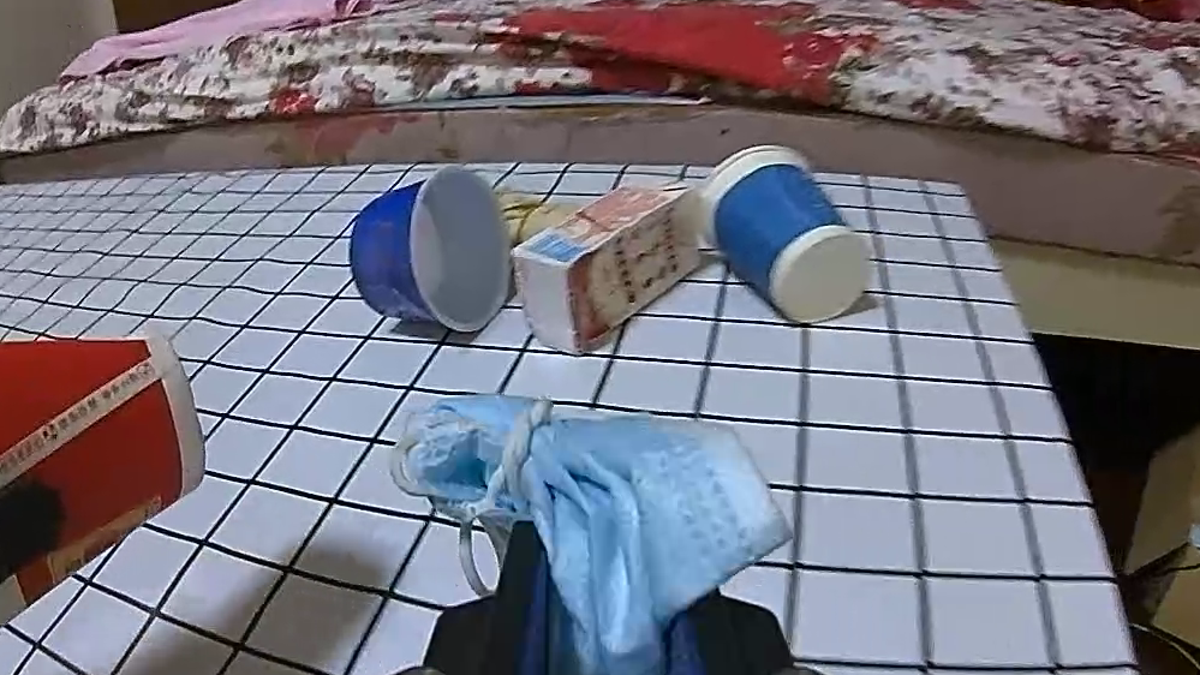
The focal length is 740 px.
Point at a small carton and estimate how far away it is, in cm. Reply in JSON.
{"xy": [610, 268], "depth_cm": 35.4}
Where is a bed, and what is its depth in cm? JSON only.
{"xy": [712, 58], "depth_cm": 57.3}
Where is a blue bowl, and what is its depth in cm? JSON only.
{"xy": [430, 250], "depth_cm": 34.3}
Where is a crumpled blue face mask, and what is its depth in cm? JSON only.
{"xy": [616, 502], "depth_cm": 10.5}
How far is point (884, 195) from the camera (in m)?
0.483
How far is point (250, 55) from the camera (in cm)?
67.4
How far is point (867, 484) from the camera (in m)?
0.266
